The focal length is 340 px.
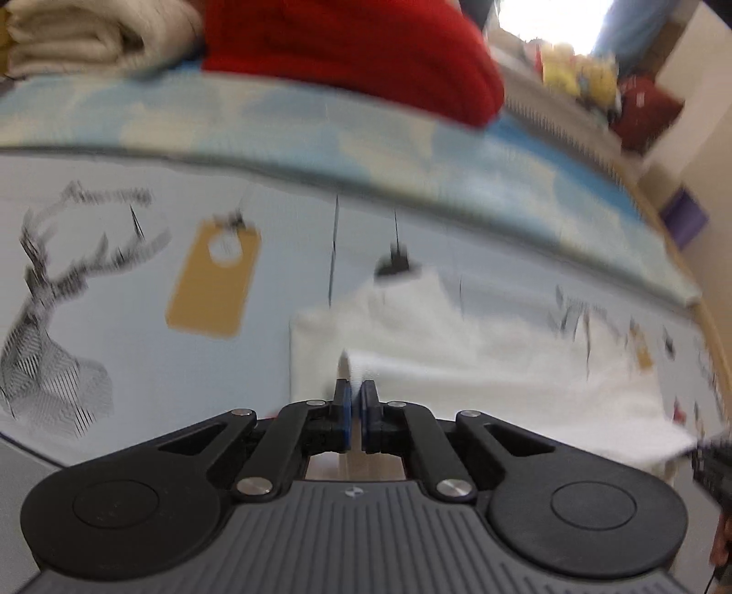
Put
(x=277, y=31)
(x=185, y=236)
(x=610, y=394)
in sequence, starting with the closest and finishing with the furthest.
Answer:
(x=185, y=236)
(x=610, y=394)
(x=277, y=31)

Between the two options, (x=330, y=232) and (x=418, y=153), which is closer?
(x=330, y=232)

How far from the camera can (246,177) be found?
0.35 m

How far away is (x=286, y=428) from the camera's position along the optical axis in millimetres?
87

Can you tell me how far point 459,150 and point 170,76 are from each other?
53.5cm

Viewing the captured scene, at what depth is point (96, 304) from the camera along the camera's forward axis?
217 millimetres

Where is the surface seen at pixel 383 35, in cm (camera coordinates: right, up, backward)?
(4.1, 43.9, -42.2)

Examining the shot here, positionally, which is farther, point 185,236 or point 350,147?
point 350,147

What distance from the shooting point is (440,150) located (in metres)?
0.51

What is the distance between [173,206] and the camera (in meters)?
0.29

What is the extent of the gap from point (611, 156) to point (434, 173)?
1166mm

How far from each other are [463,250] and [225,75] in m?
0.51

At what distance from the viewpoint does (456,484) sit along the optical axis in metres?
0.06

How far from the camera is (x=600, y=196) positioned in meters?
0.74

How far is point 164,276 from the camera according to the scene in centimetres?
25.3

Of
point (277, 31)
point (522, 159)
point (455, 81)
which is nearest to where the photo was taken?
point (277, 31)

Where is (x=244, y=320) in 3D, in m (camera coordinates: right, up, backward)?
(-0.090, -0.011, -0.257)

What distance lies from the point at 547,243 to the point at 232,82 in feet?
1.92

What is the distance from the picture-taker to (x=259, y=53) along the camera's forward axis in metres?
0.46

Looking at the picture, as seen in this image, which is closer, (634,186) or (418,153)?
(418,153)

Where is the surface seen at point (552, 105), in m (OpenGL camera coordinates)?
(0.688, 0.714, -0.911)

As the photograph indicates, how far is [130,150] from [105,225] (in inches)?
5.03

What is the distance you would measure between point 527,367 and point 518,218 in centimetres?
24.4
